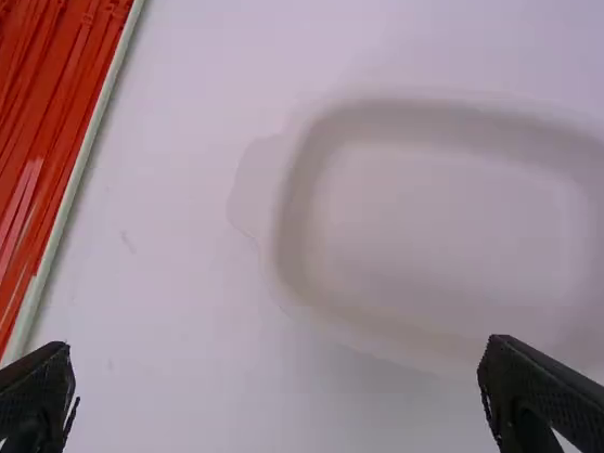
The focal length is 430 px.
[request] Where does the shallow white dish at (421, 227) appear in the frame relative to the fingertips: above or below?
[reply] In the frame, the shallow white dish at (421, 227) is above the fingertips.
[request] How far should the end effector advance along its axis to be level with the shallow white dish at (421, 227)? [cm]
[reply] It's 15.6 cm.
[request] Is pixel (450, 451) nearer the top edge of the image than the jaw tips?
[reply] No.
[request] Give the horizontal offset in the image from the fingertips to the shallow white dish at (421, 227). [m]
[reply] Looks like 0.086 m to the right.
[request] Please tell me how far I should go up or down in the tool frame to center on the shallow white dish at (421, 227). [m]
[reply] Go 0.050 m down.
